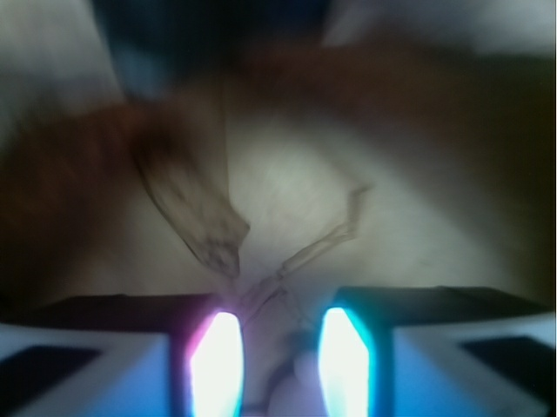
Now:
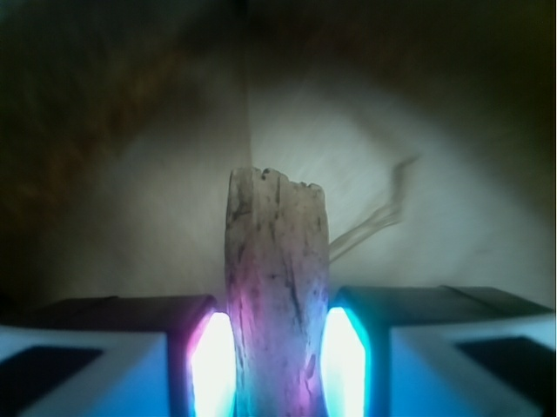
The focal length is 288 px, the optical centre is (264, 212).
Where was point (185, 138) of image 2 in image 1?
[170, 160]
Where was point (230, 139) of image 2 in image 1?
[210, 162]
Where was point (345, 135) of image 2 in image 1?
[310, 161]
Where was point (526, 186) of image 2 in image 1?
[468, 208]
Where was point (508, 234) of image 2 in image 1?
[449, 249]
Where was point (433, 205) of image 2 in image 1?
[384, 223]
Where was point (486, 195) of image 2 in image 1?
[430, 216]
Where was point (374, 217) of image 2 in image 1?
[333, 233]
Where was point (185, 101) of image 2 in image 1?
[170, 126]
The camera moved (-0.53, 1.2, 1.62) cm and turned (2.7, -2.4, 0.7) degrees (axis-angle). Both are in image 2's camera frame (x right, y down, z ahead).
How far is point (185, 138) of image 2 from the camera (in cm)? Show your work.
Match in image 1: (170, 160)
Lens distortion: small
Without the rotation = (170, 160) rotated by (-2.7, 2.4, -0.7) degrees = (183, 176)
Parallax in y = 176 - 138 = 38 px
Pixels from centre = 176 - 212 = -36 px
Depth = (focal length * move down - pixels from centre * move ahead) / parallax = (288 * 1.2 - (-36) * 1.62) / 38 = (345.6 - (-58.32)) / 38 = 403.92 / 38 = 10.6 cm
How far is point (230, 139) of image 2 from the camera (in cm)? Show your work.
Match in image 1: (210, 162)
Lens distortion: small
Without the rotation = (210, 162) rotated by (-2.7, 2.4, -0.7) degrees = (222, 177)
Parallax in y = 177 - 139 = 38 px
Pixels from centre = 177 - 212 = -35 px
Depth = (focal length * move down - pixels from centre * move ahead) / parallax = (288 * 1.2 - (-35) * 1.62) / 38 = (345.6 - (-56.7)) / 38 = 402.3 / 38 = 10.6 cm
